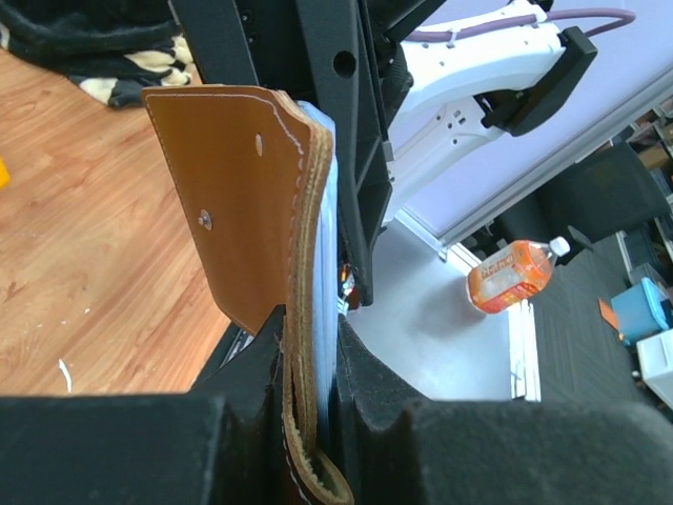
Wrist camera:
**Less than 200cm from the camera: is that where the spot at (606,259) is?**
no

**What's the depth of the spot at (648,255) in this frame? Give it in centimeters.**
453.5

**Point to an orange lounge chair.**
not in frame

